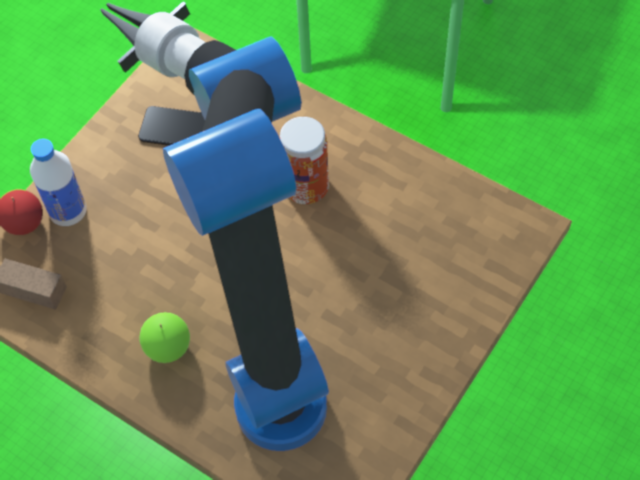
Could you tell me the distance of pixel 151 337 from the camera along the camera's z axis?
5.201 ft

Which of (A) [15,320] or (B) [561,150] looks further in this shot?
(B) [561,150]

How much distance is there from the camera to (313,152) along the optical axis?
1644mm

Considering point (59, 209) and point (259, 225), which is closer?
point (259, 225)

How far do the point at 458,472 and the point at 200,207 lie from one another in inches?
58.77

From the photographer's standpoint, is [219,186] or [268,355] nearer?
[219,186]

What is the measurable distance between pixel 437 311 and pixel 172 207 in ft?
1.43

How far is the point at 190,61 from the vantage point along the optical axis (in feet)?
4.54

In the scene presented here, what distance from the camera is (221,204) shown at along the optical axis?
1.12m

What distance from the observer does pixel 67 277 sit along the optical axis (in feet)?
5.60

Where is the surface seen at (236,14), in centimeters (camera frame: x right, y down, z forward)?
(-22.5, -60.8, 310.8)

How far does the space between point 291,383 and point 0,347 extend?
4.472 ft

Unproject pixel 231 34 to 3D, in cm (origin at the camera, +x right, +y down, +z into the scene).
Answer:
(-23.6, -54.8, 307.3)

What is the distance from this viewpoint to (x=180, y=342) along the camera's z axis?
1592mm

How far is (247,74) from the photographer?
1.32 metres

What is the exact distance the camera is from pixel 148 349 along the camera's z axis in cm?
159.1

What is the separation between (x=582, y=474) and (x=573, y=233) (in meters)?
0.59

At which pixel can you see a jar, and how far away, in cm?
(307, 158), 165.2 cm
